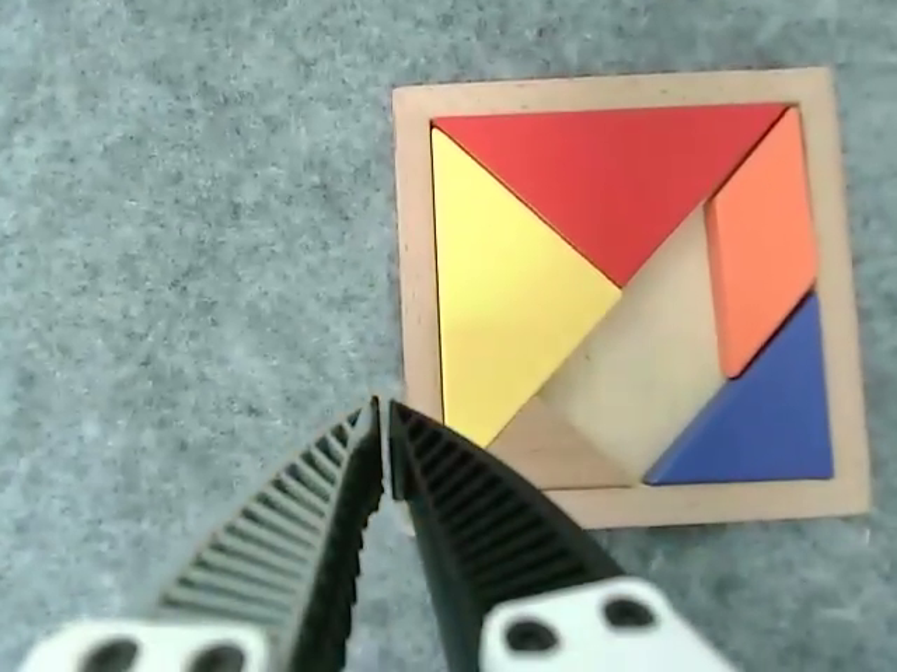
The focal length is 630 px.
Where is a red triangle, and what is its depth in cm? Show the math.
Location: (614, 178)
Endpoints: (609, 109), (616, 283)
Apparent span = √((616 − 609)² + (283 − 109)²) = 174 px
Real span ≈ 4.7 cm
Distance = focal length × real span ÷ apparent span = 630 × 4.7 ÷ 174 = 17.0 cm
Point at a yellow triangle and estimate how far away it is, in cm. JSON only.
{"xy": [522, 297], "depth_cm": 16.7}
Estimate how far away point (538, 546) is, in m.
0.088
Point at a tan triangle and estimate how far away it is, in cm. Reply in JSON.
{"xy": [540, 447], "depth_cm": 16.7}
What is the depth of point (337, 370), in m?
0.177
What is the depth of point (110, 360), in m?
0.176
